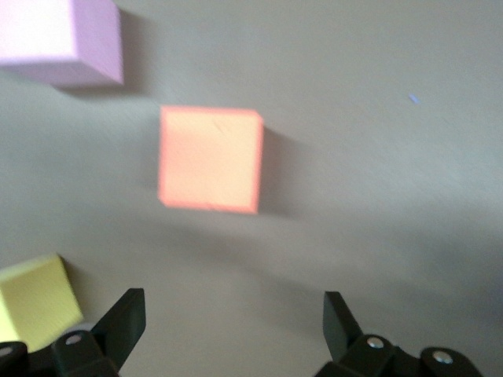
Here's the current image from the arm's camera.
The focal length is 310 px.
### Given the yellow block seen at 39,305 and the orange block seen at 210,157, which one is closer to the end-effector's fingertips?
(A) the orange block
(B) the yellow block
(A)

### The purple block seen at 61,43 is fixed in place; which horizontal direction should the orange block seen at 210,157 be shifted to reach it?
(A) left
(B) right
(A)

### If the gripper has to get away from the purple block seen at 61,43, which way should it move vertically in the image, down or up?
(A) down
(B) up
(A)

